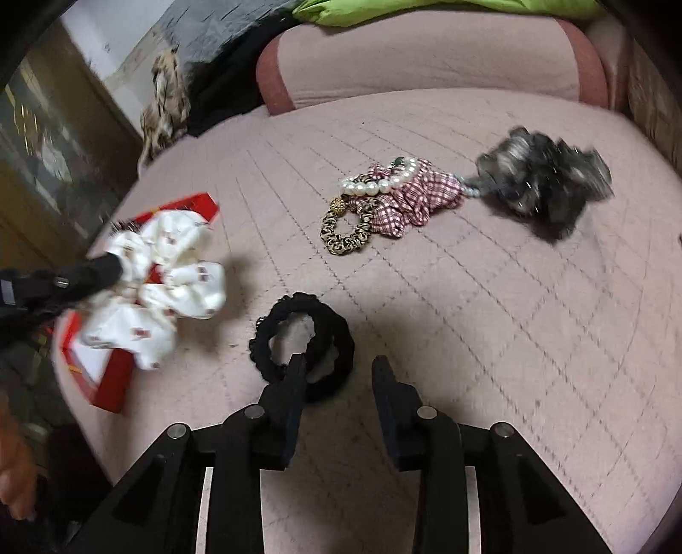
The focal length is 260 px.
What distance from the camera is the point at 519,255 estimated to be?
0.455 ft

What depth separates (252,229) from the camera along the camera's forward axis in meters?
0.239

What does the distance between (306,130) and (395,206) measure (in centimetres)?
27.0

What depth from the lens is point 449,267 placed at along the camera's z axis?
15.2 centimetres

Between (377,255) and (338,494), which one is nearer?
(338,494)

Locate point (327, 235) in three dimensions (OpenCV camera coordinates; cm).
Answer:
(-0.6, -4.4, 19.3)

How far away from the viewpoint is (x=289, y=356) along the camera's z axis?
0.154 m

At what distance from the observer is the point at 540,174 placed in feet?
0.397

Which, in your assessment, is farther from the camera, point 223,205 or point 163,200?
point 163,200

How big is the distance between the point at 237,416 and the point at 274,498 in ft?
0.261

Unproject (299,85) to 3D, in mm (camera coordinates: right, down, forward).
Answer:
(-79, -448, 426)

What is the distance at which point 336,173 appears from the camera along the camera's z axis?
0.805ft

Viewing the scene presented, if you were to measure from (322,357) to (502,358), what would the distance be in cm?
9.9

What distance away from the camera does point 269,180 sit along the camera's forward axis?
0.282 metres

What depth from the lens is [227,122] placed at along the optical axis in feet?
1.760

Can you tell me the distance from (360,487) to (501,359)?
0.095 meters

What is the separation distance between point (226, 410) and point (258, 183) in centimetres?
25.2

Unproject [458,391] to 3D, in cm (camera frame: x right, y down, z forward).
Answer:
(6.0, 4.8, 11.3)

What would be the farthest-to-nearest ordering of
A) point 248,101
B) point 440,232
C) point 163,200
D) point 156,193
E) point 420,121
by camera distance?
point 248,101
point 156,193
point 163,200
point 420,121
point 440,232

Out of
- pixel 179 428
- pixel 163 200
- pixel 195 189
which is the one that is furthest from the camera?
pixel 163 200

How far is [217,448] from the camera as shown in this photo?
57 mm

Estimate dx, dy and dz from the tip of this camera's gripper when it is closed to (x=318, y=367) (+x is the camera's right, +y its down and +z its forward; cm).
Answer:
(-1.1, 0.5, 1.5)

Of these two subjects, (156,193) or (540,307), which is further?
(156,193)

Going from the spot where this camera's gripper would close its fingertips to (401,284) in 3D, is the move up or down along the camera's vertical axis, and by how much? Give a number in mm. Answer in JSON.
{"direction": "up", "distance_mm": 43}

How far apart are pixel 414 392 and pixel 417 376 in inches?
1.43

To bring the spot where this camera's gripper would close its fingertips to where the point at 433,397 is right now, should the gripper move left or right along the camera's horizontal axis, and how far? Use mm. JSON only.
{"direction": "right", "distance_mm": 47}

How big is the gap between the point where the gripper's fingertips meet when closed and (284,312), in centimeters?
5.5
